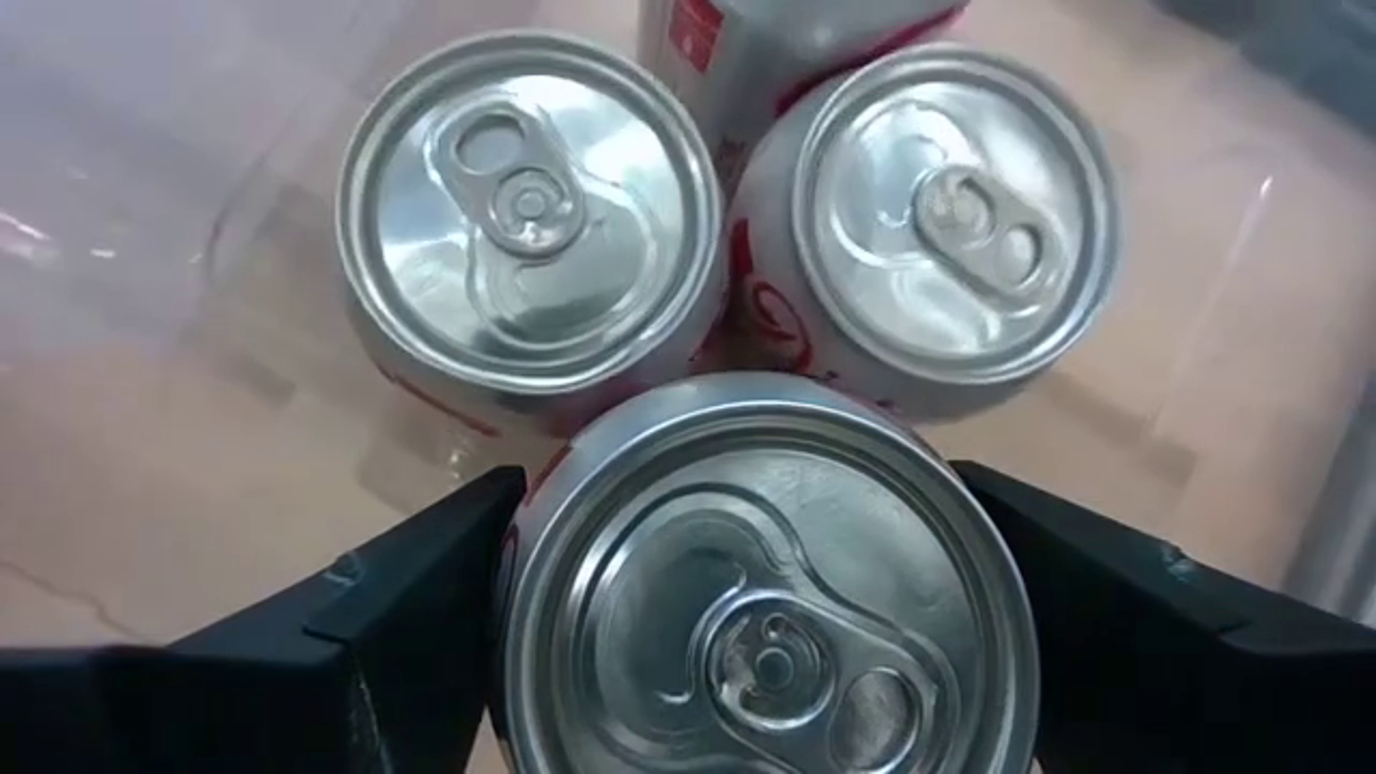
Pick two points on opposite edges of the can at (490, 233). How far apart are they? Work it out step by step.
Real size: about 5.5 cm
Edge pixels: (338, 233), (719, 233)
Size in the image = 719 - 338 = 381 px
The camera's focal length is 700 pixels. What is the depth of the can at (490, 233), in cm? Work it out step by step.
Distance from the camera = focal length * real size / size in the image = 700 * 5.5 / 381 = 10.1 cm
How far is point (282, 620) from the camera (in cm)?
6.1
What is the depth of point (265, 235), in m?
0.22
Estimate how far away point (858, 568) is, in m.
0.08
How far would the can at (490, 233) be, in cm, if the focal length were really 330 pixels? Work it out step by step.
Distance from the camera = focal length * real size / size in the image = 330 * 5.5 / 381 = 4.8 cm
